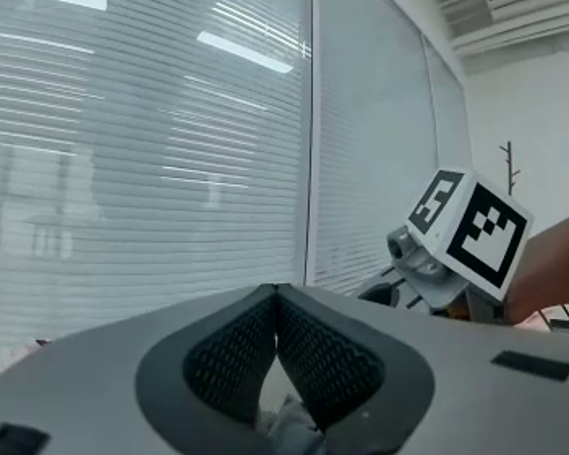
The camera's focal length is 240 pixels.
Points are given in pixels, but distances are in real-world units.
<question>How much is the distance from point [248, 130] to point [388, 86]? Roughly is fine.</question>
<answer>78 cm</answer>
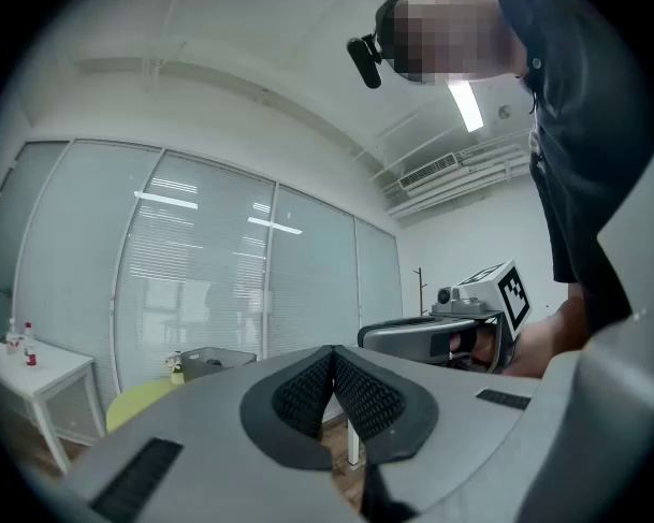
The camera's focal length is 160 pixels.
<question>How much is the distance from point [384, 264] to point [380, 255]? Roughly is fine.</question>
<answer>16 cm</answer>
